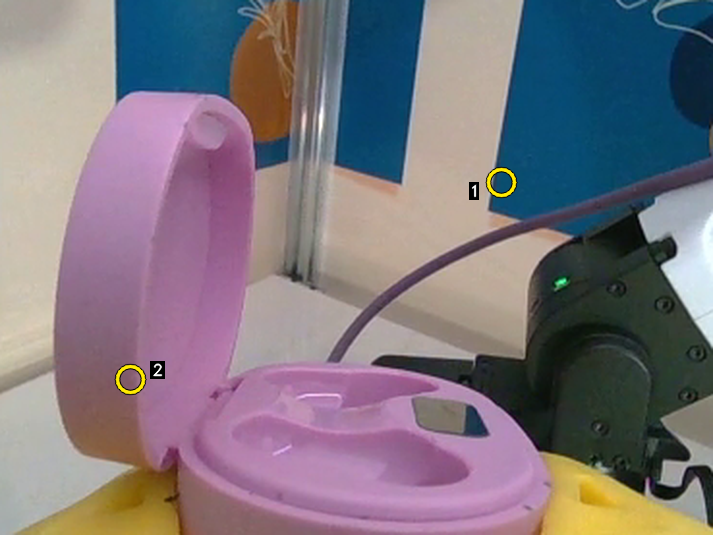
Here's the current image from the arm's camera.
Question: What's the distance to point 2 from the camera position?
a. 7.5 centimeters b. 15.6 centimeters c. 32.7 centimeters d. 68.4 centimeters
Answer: a. 7.5 centimeters

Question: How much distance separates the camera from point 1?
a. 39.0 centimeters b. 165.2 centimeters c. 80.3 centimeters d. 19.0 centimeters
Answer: c. 80.3 centimeters

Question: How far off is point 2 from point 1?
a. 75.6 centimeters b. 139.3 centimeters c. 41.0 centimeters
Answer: a. 75.6 centimeters

